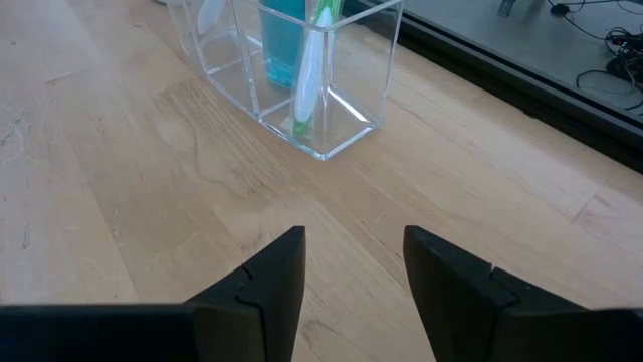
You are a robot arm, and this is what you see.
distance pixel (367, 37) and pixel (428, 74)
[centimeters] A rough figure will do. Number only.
7
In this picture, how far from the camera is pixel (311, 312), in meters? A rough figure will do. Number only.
0.14
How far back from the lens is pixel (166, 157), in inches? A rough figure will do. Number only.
8
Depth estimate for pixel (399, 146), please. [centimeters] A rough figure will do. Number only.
20
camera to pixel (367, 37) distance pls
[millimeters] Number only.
295
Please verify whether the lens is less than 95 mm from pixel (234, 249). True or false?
false
